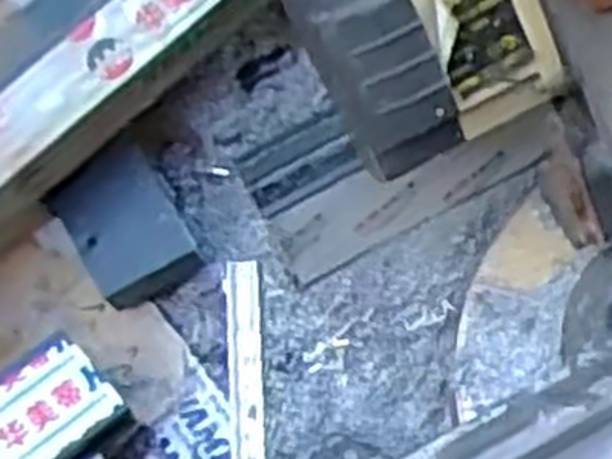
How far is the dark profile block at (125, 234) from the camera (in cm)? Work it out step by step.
Edges: (90, 161), (168, 291)
Real size ≈ 9.3 cm
Size in the image = sqrt((168 - 90)^2 + (291 - 161)^2) = 152 px
Focal length ≈ 1140 px
Depth = focal length * real size / size in the image = 1140 * 9.3 / 152 = 69.8 cm
